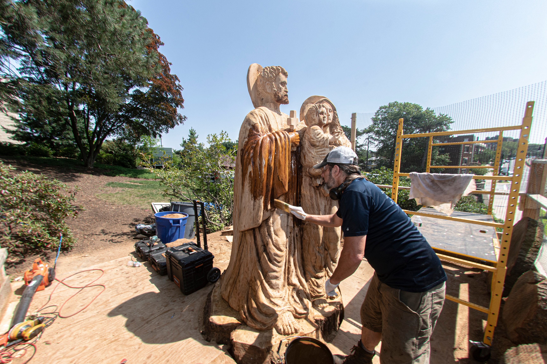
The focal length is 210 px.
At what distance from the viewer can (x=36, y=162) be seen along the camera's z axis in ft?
45.9

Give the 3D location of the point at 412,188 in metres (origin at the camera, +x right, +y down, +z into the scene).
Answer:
(1.87, 0.09, 2.90)

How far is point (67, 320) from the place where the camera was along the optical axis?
280 centimetres

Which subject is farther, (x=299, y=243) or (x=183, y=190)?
(x=183, y=190)

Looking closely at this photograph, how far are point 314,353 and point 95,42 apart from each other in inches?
615

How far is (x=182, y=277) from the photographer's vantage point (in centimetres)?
323

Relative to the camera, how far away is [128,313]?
2.94m

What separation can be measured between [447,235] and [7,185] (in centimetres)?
838

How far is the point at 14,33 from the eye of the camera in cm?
801

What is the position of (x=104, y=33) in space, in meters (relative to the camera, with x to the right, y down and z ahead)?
(-8.58, -7.51, 10.70)

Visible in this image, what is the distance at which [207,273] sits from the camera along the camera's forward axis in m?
3.50

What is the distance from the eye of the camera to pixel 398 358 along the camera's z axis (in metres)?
1.65

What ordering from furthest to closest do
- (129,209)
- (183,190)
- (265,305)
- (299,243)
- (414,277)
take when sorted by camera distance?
(129,209) → (183,190) → (299,243) → (265,305) → (414,277)

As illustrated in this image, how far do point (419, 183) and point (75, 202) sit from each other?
42.4ft

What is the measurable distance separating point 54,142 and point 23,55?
14009 mm

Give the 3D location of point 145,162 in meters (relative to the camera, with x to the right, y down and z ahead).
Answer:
(-3.96, -0.59, 6.49)

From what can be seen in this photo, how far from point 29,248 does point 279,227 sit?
6139 millimetres

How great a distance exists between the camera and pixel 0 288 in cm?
302

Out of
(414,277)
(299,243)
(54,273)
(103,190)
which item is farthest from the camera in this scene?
(103,190)

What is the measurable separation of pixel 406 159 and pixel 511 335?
12855 mm

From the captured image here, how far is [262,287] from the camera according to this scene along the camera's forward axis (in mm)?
2256

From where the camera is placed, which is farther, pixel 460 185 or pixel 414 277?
pixel 460 185
